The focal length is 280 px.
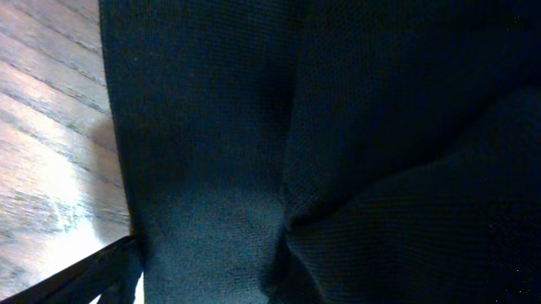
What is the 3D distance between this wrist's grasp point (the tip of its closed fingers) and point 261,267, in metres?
0.010

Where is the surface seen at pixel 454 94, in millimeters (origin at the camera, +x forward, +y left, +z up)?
(78, -52, 17)

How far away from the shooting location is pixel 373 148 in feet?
0.274

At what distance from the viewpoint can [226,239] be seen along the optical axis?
0.095 meters

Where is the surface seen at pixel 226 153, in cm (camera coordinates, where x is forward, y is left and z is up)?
(8.7, 1.4, 0.0)

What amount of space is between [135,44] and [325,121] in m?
0.057

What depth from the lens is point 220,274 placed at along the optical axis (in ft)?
0.324

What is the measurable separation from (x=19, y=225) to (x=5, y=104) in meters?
0.040

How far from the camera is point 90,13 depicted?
70mm

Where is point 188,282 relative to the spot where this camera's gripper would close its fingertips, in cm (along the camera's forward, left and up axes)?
(0.3, 2.9, -1.3)

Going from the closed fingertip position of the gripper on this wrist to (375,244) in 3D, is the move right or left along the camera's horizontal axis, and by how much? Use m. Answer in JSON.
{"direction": "right", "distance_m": 0.029}

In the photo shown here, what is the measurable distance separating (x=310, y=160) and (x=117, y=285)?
69mm

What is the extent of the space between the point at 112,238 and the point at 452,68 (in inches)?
4.69

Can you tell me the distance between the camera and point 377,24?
7.4cm

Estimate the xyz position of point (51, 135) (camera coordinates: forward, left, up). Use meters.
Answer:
(0.079, 0.064, 0.005)

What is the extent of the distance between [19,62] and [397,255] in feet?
0.364

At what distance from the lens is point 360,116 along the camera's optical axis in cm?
8.0

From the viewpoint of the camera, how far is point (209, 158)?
0.087 metres

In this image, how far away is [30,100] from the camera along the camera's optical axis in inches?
2.95

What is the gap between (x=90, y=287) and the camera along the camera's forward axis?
0.069 metres

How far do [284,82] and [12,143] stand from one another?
0.265 feet
